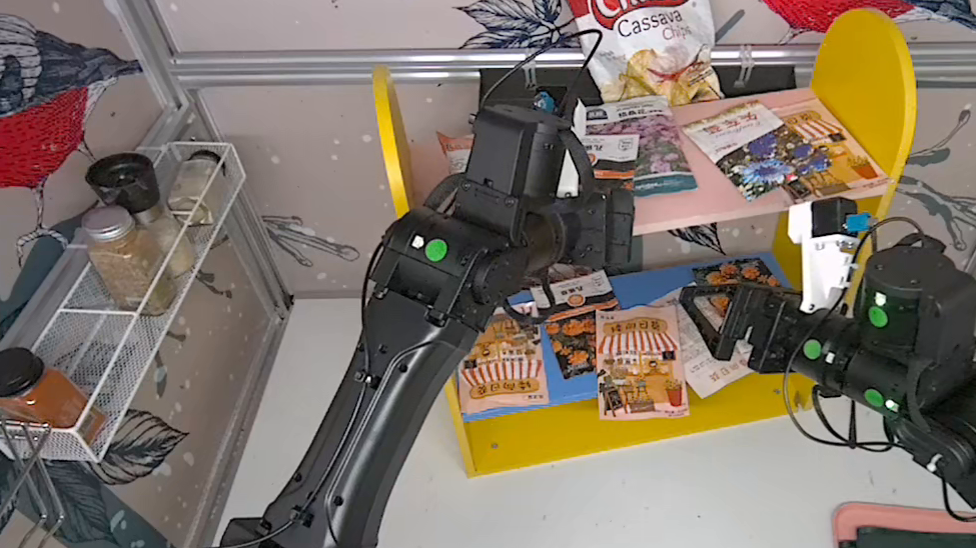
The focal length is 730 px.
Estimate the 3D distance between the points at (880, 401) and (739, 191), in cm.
31.2
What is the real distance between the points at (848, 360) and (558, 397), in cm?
44.9
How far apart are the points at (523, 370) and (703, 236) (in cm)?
45.2
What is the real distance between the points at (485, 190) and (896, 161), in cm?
45.8
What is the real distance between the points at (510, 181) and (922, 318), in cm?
28.9
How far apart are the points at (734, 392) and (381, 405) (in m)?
0.56
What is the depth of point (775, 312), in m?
0.57
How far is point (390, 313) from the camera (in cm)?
47.9
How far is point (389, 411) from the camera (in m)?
0.47
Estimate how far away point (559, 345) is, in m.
0.97
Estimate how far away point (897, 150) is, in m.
0.74
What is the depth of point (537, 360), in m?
0.95
